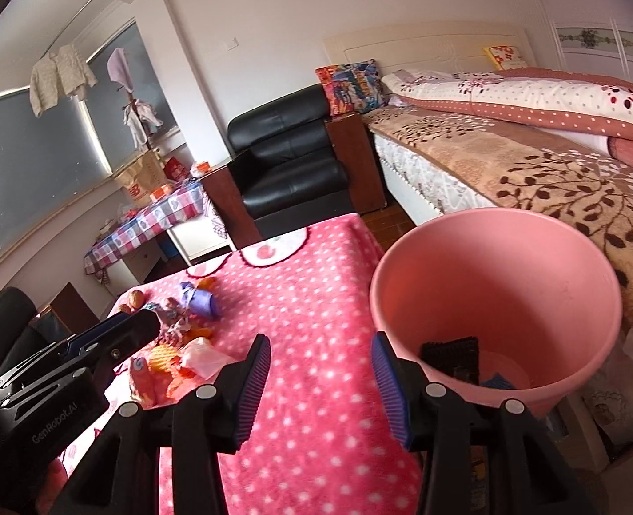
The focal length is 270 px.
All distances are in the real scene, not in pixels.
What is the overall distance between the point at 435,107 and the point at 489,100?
39.3cm

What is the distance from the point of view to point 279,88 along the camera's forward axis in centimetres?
168.3

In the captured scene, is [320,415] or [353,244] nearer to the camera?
[320,415]

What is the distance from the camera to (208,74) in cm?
160.6

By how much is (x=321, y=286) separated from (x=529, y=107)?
623 millimetres

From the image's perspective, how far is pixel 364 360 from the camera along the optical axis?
0.648 ft

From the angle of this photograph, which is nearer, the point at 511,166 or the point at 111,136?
the point at 511,166

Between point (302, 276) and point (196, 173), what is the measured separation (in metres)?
1.52

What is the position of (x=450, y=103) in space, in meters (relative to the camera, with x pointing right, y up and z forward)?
(0.476, 0.562, 0.786)

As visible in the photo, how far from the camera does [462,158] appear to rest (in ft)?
1.58

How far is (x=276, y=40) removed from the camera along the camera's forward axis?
1.49m

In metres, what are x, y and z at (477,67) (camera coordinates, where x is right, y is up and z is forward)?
(1.182, 1.442, 1.405)

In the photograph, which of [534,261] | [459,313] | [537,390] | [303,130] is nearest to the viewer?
[537,390]

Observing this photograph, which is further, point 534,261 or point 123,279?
point 123,279

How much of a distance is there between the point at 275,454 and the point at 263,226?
139.1 cm

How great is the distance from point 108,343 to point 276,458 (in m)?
0.14

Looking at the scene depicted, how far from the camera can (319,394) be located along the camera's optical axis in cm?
19.2

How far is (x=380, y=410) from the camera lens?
0.16 metres

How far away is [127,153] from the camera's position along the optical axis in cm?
188.0

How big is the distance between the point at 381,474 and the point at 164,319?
27.4 cm

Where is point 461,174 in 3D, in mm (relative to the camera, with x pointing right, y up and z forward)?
(283, 167, 466)

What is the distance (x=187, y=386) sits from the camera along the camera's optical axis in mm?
218

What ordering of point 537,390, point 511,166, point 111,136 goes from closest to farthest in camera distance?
point 537,390 → point 511,166 → point 111,136
